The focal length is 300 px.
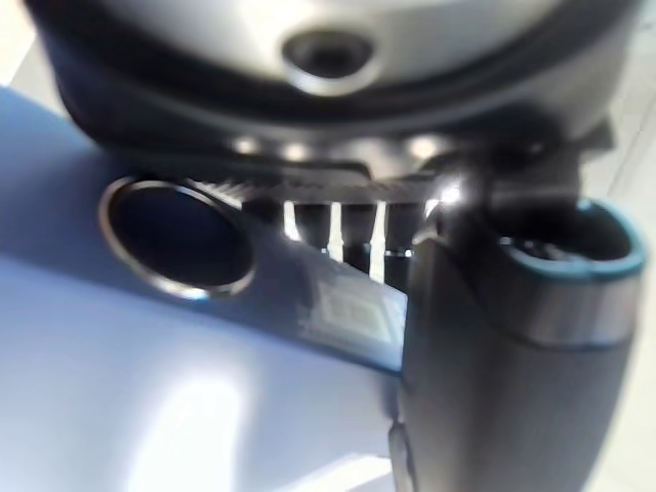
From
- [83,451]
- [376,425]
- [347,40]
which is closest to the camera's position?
[347,40]

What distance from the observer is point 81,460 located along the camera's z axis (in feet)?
0.208

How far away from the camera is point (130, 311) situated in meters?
0.048

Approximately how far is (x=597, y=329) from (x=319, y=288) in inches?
2.06

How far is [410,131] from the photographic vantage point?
0.049 meters

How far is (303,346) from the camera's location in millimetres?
62

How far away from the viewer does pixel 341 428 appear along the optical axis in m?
0.083

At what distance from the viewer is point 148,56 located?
4.2 cm

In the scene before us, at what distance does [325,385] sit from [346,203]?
0.044 m

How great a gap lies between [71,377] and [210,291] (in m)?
0.027

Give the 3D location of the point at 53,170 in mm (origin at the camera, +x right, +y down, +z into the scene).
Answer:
(-47, -16, 49)

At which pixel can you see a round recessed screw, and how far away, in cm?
[326, 51], 4.3 cm

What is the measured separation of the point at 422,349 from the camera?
0.065 m

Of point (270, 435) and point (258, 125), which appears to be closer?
point (258, 125)

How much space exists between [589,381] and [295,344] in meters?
0.051

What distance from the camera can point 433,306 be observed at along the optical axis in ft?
0.201

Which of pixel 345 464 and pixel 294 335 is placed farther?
pixel 345 464

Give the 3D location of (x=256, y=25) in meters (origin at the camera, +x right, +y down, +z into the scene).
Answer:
(-0.011, -0.032, 0.040)
